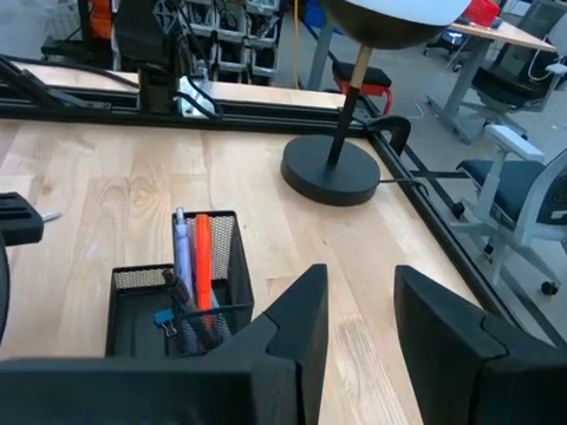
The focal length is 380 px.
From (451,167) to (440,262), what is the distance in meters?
2.110

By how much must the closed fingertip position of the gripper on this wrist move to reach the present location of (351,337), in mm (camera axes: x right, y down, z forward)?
(47, 106, 271)

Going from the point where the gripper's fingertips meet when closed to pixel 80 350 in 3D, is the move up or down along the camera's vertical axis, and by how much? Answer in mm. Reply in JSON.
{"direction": "down", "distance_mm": 95}

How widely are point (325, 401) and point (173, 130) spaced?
0.447 meters

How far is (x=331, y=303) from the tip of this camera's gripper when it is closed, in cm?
30.9

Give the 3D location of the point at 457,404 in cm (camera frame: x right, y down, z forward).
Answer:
(3.1, 3.4, 6.4)

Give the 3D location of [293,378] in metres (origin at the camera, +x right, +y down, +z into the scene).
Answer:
(0.002, 0.024, 0.055)

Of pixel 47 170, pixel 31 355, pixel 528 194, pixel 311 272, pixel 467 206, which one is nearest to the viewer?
pixel 311 272

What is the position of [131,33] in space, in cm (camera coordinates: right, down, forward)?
(-19.0, -22.6, 49.9)

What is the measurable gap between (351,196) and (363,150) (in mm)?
121

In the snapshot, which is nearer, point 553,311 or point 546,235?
point 546,235

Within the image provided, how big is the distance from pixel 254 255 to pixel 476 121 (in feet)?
10.068

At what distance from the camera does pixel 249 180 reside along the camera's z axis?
542 mm

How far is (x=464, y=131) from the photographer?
274.6 centimetres

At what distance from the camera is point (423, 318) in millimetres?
79

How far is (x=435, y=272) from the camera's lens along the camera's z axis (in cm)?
46.6

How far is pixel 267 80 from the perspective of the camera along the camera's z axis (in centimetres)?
223.4

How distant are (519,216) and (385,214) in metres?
1.068

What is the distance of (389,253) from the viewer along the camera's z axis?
479mm

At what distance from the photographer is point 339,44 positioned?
11.059 feet

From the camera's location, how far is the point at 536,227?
1352 mm

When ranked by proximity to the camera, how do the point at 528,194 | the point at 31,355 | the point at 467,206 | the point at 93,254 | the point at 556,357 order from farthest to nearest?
1. the point at 467,206
2. the point at 528,194
3. the point at 93,254
4. the point at 31,355
5. the point at 556,357

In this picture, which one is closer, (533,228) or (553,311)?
(533,228)

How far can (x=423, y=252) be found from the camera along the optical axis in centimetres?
48.9

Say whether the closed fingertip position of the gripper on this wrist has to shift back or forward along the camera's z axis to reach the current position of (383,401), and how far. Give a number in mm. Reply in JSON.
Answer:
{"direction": "forward", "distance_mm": 225}

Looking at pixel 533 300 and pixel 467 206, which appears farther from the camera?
pixel 467 206

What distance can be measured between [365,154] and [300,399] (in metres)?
0.573
